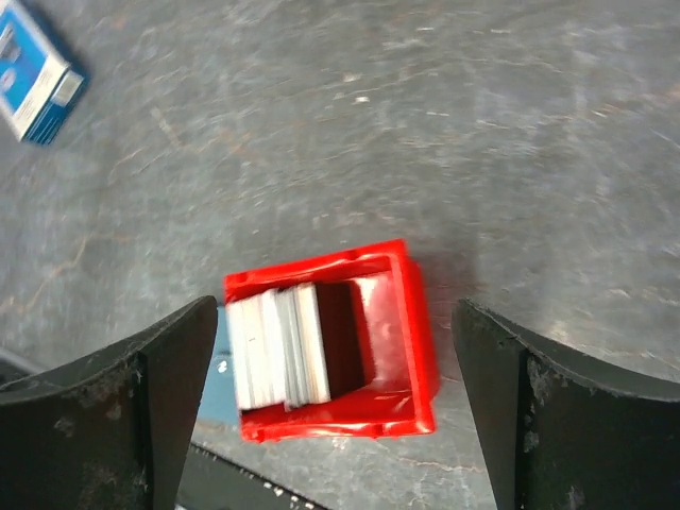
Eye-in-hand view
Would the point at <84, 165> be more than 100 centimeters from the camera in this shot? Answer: no
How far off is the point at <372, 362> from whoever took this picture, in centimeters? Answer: The depth is 34.4 centimeters.
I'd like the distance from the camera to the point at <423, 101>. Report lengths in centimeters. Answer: I'd say 34.2 centimeters.
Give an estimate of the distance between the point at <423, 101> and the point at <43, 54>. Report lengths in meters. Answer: Roughly 0.481 meters in a straight line.
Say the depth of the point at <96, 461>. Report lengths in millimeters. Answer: It's about 76 millimeters away.
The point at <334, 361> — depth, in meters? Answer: Approximately 0.313 meters.
